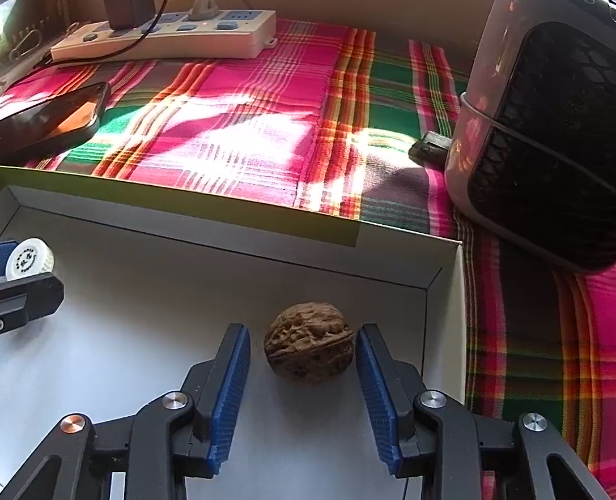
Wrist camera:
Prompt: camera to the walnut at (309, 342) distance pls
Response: 10.7 cm

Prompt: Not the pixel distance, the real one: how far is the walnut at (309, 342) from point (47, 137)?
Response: 22.8 cm

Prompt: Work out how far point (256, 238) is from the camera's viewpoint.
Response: 13.8 cm

